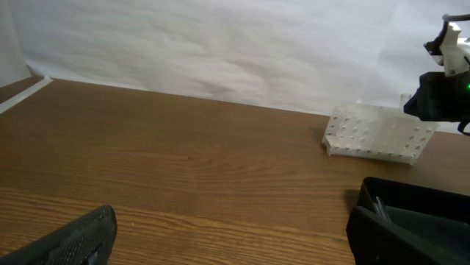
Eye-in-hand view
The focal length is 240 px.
What's the approach-axis offset to the tray at column 418, row 193 from the fingertips, in cm? Roughly is fine. Write numbers in words. -> Twenty-two centimetres
What's the horizontal offset of the tray at column 418, row 193 from the tool tip in this view, in cm? Roughly is fine. Write numbers in words. -> Twenty-six centimetres right
